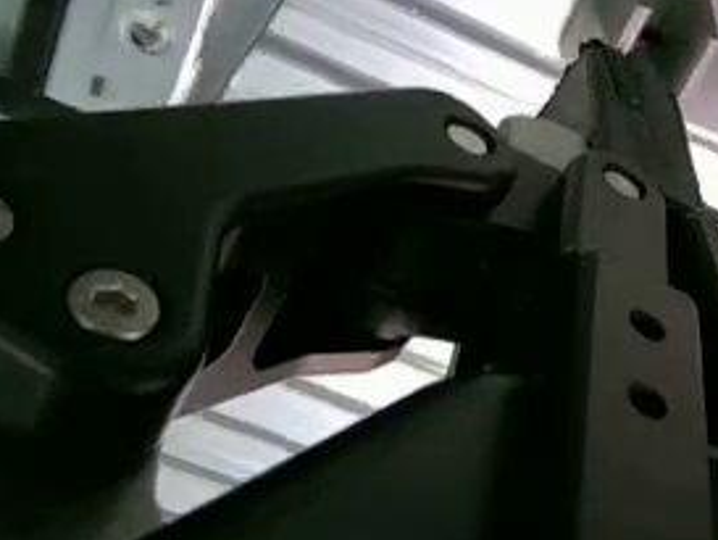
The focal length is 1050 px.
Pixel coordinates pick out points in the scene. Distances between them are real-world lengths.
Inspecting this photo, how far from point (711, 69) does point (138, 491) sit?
32.5 cm

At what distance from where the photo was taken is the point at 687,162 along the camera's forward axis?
140 mm

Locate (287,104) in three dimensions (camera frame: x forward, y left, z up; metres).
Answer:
(0.110, 0.007, 0.017)

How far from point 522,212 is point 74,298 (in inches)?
2.24

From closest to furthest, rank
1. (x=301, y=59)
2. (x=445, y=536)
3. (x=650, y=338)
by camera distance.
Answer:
1. (x=445, y=536)
2. (x=650, y=338)
3. (x=301, y=59)

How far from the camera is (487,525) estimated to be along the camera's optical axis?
7.8 cm

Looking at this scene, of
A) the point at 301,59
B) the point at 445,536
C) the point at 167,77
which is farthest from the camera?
the point at 301,59

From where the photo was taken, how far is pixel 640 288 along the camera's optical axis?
99 mm

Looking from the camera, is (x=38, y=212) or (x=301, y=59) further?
(x=301, y=59)

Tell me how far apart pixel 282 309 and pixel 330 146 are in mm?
19

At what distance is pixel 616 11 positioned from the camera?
1.112 ft

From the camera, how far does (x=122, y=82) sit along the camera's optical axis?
0.723ft

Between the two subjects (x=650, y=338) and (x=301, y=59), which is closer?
(x=650, y=338)

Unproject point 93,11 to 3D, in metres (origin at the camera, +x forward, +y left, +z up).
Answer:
(0.213, 0.052, 0.051)

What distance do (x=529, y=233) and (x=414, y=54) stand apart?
0.28 meters

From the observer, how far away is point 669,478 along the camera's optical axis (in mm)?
77

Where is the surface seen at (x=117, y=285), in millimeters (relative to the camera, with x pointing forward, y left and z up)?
(82, 18, -1)

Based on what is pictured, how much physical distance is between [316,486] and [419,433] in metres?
0.01

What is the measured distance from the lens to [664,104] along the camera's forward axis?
0.500 ft

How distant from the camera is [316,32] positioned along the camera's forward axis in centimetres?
39.0

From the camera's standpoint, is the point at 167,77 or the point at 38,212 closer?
the point at 38,212

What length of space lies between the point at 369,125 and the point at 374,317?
21 mm

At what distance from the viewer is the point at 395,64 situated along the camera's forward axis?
0.39m
